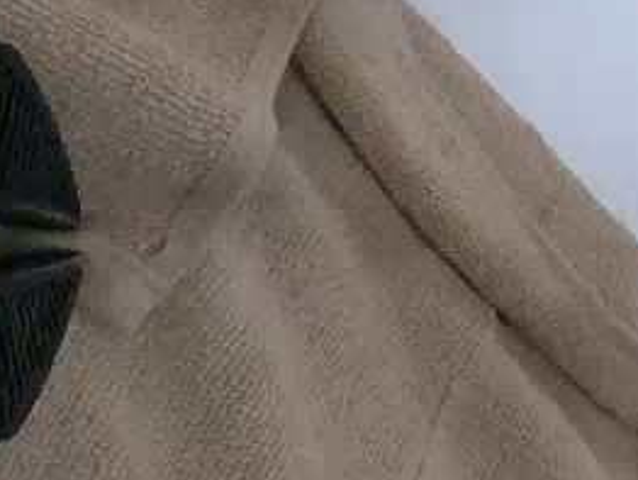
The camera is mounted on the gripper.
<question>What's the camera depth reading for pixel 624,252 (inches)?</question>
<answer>About 12.6 in.</answer>
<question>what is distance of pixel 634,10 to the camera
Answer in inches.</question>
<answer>About 17.2 in.</answer>
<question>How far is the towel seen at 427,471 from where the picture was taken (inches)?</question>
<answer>About 9.8 in.</answer>
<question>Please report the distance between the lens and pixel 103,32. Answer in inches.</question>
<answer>About 7.5 in.</answer>
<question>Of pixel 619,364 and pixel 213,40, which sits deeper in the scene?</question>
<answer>Pixel 619,364.</answer>
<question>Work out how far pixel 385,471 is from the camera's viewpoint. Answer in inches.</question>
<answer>About 9.5 in.</answer>
